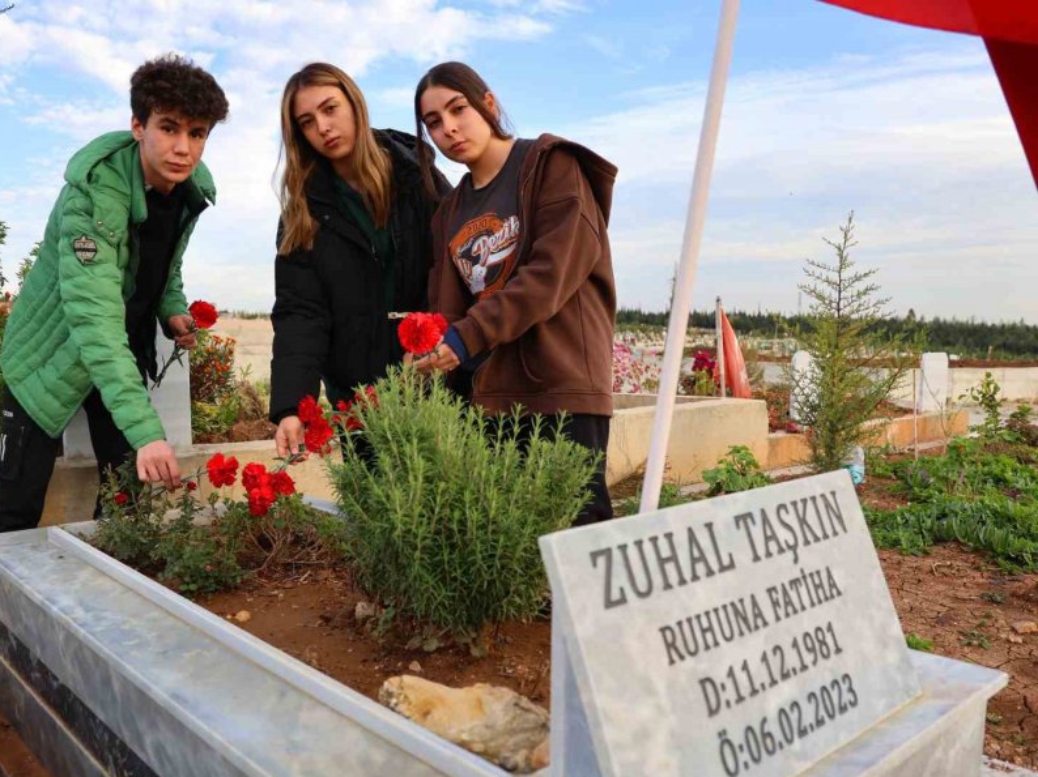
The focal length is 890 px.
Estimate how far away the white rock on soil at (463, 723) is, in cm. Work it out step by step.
Opposite edges: (386, 679), (549, 762)
Actual span ≈ 31.0 cm
Apparent span = √((549 - 386)² + (762 - 679)²) = 183 px
Distance = focal length × actual span / apparent span = 890 × 31.0 / 183 = 150.8 cm
